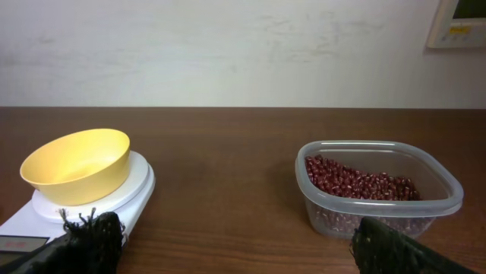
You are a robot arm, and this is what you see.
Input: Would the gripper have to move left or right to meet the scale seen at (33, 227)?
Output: left
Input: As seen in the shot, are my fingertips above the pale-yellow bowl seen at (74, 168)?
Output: no
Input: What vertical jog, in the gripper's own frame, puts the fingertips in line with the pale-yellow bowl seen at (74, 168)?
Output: down: 11.1 centimetres
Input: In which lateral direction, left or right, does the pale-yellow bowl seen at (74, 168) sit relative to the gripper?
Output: left
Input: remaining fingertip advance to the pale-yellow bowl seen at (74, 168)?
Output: around 21.9 centimetres
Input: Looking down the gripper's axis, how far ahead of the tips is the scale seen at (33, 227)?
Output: around 14.0 centimetres
